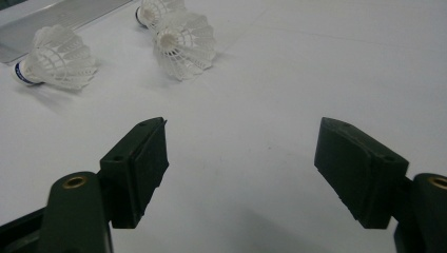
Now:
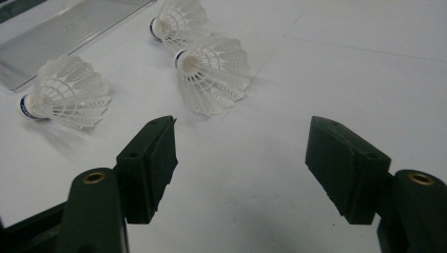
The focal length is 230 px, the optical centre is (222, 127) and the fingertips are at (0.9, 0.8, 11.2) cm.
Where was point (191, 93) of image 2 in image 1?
[167, 62]
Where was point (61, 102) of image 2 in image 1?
[52, 71]
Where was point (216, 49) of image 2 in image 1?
[188, 25]
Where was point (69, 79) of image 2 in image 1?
[60, 50]
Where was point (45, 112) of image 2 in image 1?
[38, 75]
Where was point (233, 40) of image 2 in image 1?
[201, 17]
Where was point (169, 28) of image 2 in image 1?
[152, 17]
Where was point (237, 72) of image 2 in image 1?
[206, 46]
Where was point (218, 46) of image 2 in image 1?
[190, 23]
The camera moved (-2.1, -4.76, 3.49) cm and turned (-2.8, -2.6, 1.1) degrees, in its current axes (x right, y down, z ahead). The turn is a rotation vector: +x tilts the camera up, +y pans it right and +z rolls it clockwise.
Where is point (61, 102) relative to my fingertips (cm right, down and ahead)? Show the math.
Match in image 1: (52, 71)
Lens distortion: small
Corrected for the turn = (52, 71) rotated by (2.8, 2.6, -1.1) degrees = (65, 64)
Parallax in y = 64 - 102 = -38 px
Pixels from centre = 64 - 127 = -63 px
Depth = (focal length * move down - pixels from centre * move ahead) / parallax = (230 * (-4.76) - (-63) * 3.49) / (-38) = (-1094.8 - (-219.87)) / (-38) = -874.93 / (-38) = 23.0 cm
Right of the camera: about -16.3 cm
Down from the camera: about -2.5 cm
From the fingertips = (right, down, depth) - fingertips = (-16.3, -2.5, 23.0) - (0.9, 0.8, 11.2) = (-17.2, -3.3, 11.8) cm
Between the fingers? no
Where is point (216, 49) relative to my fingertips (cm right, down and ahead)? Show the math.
Match in image 1: (188, 25)
Lens distortion: small
Corrected for the turn = (188, 25) rotated by (2.8, 2.6, -1.1) degrees = (196, 12)
Parallax in y = 12 - 49 = -37 px
Pixels from centre = 12 - 127 = -115 px
Depth = (focal length * move down - pixels from centre * move ahead) / parallax = (230 * (-4.76) - (-115) * 3.49) / (-37) = (-1094.8 - (-401.35)) / (-37) = -693.45 / (-37) = 18.7 cm
Right of the camera = (x - centre x) * depth / focal length = (216 - 222) * 18.7 / 230 = -0.5 cm
Down from the camera = (y - centre y) * depth / focal length = (49 - 127) * 18.7 / 230 = -6.3 cm
From the fingertips = (right, down, depth) - fingertips = (-0.5, -6.3, 18.7) - (0.9, 0.8, 11.2) = (-1.4, -7.1, 7.5) cm
Between the fingers? no
